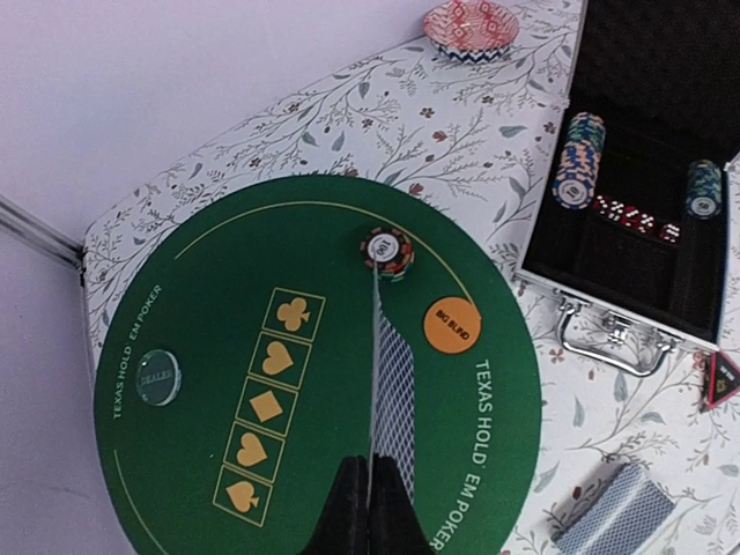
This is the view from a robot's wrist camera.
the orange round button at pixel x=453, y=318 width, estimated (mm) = 49
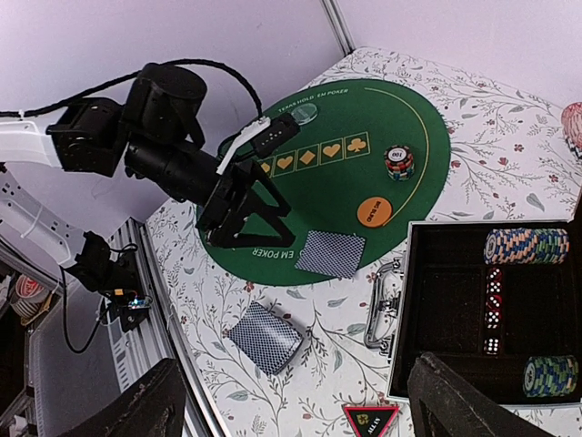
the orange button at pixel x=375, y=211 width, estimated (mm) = 49
